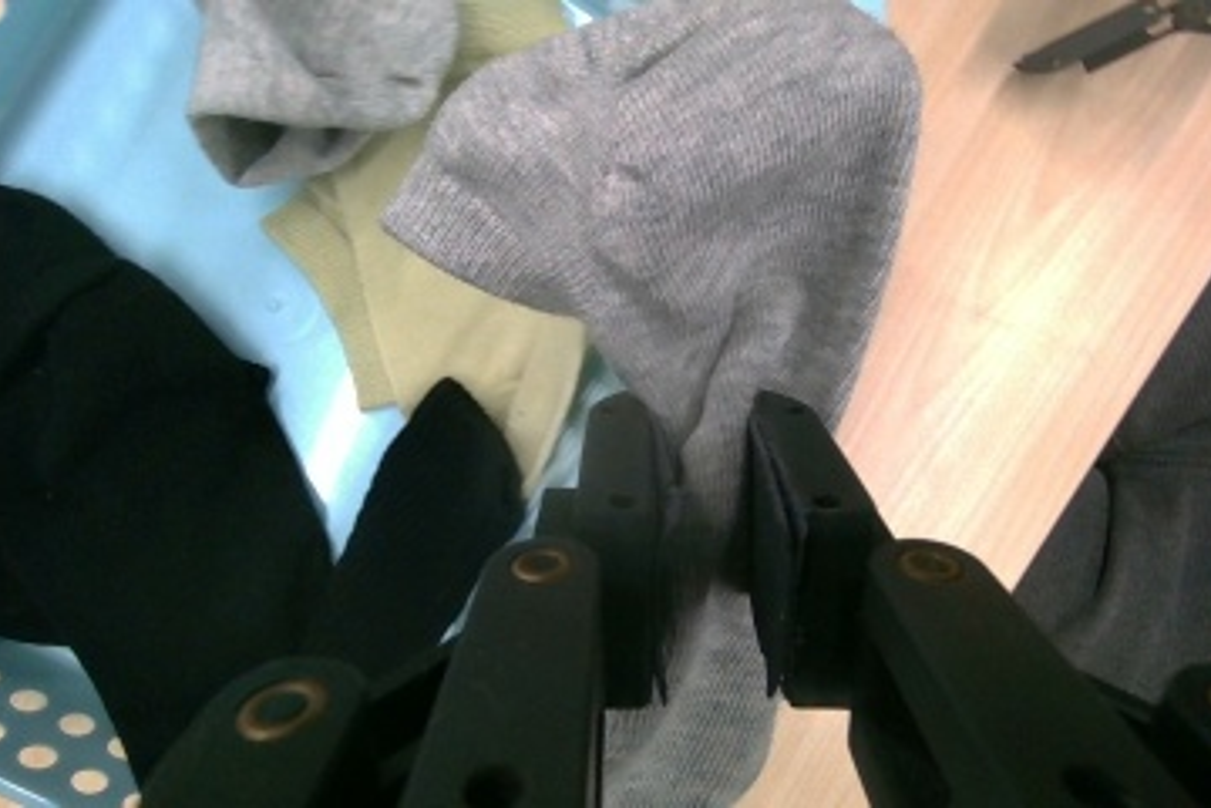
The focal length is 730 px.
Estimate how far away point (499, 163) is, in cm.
9.5
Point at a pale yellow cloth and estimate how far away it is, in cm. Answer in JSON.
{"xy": [428, 328], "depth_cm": 22.9}
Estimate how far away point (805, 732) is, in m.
0.27
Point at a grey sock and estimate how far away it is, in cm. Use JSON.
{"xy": [334, 55], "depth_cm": 20.0}
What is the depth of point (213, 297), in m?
0.23
